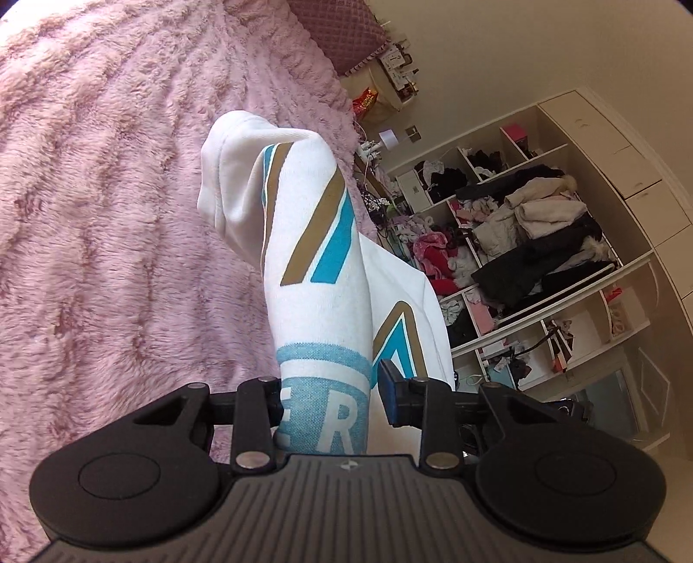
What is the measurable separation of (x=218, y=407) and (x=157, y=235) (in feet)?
0.76

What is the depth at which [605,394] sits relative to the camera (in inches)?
98.94

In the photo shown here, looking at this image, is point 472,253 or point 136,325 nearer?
point 136,325

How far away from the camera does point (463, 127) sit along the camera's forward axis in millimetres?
2441

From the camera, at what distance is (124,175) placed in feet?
0.79

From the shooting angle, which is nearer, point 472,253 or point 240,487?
point 240,487

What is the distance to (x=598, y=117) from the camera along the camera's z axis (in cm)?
185.7

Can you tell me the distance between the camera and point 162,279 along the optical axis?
9.47 inches

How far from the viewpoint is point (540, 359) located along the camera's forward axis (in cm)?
201.7

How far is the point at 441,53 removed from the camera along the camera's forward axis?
5.932 feet

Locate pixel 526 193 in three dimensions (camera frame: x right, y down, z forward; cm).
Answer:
(127.3, -66.5, 201.2)

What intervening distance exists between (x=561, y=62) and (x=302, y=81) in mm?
2337

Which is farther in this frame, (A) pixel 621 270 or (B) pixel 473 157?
(B) pixel 473 157

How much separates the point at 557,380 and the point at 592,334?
2.463 ft

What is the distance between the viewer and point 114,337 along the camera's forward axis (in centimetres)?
17.7

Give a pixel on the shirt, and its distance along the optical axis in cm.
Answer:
(321, 269), 12.1 cm

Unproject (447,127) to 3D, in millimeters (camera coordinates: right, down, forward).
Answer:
(831, -1351, 2426)

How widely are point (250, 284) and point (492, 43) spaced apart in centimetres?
254.9
